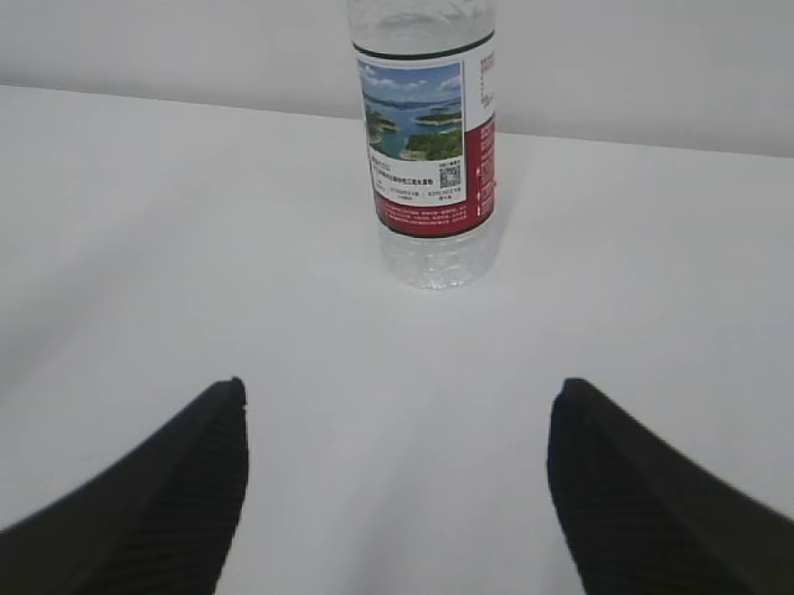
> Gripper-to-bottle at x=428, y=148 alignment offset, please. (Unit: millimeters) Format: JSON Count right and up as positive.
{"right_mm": 19, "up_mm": 13}
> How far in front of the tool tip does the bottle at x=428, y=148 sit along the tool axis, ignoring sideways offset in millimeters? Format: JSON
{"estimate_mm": 167}
